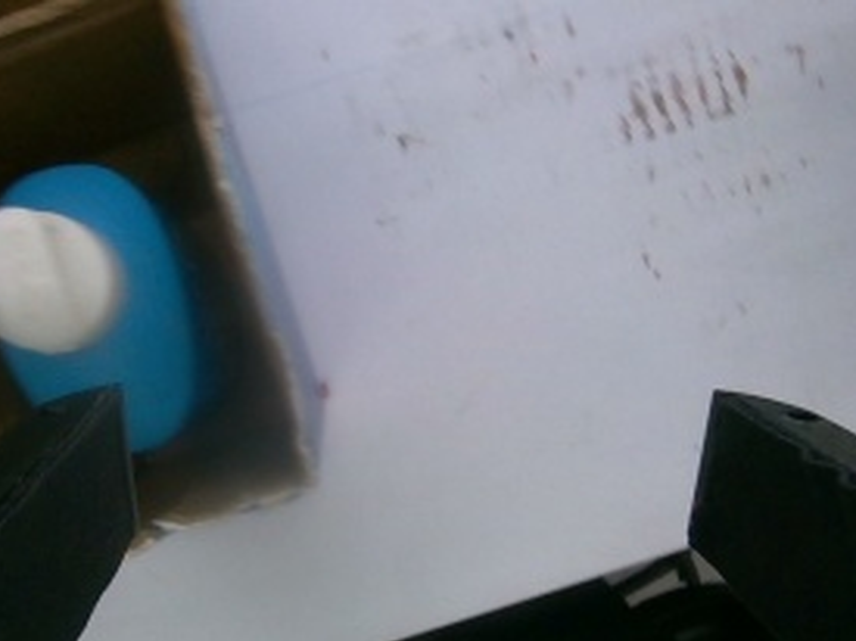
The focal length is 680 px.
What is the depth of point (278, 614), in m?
0.37
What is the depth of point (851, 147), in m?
0.36
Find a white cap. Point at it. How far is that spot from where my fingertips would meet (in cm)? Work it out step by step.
Where the fingertips would meet: pixel (400, 419), depth ≈ 11.4 cm
White cap: pixel (48, 281), depth ≈ 15.3 cm
Forward = object depth - fingertip depth = 15.3 - 11.4 = 3.9 cm
Right of the fingertips ≈ -7.6 cm
Down from the fingertips ≈ -2.9 cm
Distance = √(forward² + right² + down²) = √(3.9² + (-7.6)² + (-2.9)²) = 9.0 cm
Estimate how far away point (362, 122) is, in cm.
34.7
